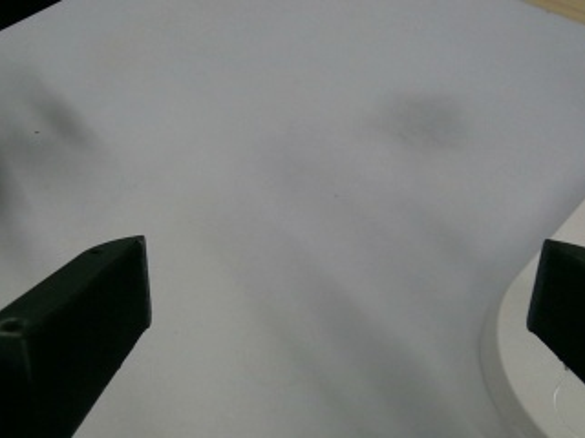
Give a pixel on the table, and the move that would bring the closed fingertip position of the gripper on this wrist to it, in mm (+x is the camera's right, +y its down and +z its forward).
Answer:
(275, 183), offset (-22, -31, 159)

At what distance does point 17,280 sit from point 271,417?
0.194 meters

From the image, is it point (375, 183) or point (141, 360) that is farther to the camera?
point (375, 183)

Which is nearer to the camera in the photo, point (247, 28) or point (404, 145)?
point (404, 145)

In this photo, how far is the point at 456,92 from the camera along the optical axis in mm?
287

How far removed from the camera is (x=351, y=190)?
0.847 ft

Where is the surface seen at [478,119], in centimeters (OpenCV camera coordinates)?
(12.8, -6.9, 27.1)

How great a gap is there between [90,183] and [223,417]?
0.199 metres

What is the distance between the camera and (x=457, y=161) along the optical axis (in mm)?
256

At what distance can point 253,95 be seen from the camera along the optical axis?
320 mm

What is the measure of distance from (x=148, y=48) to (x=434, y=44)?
0.850 ft

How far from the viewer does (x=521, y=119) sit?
26.5 cm

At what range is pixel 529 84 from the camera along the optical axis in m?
0.280

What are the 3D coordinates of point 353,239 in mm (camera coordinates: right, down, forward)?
(37, 13, 240)

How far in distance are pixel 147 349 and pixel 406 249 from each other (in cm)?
16.0

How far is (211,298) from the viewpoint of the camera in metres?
0.236

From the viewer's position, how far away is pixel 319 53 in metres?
0.333
